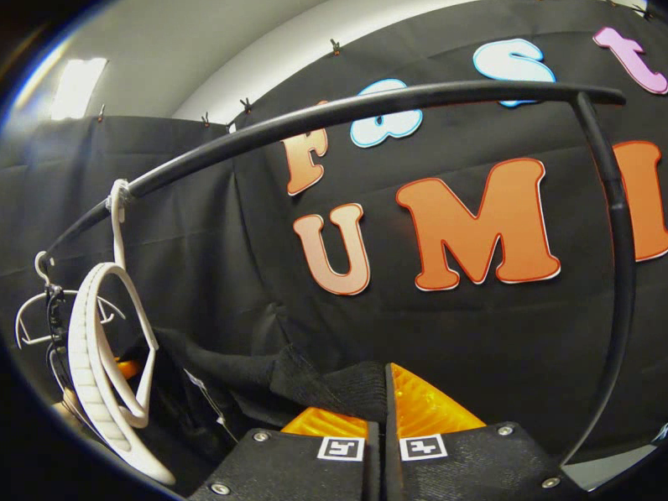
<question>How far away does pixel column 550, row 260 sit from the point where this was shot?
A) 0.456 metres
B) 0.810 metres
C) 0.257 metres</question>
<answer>A</answer>
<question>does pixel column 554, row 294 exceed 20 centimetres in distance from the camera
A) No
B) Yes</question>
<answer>B</answer>
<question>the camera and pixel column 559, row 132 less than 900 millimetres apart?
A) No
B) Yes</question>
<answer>B</answer>
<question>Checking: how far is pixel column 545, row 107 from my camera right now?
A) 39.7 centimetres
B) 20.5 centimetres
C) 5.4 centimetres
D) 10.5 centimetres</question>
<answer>A</answer>
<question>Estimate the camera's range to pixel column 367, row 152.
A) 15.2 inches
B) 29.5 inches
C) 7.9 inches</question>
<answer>B</answer>
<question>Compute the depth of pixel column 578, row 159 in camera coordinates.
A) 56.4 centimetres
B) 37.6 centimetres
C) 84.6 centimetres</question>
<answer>B</answer>
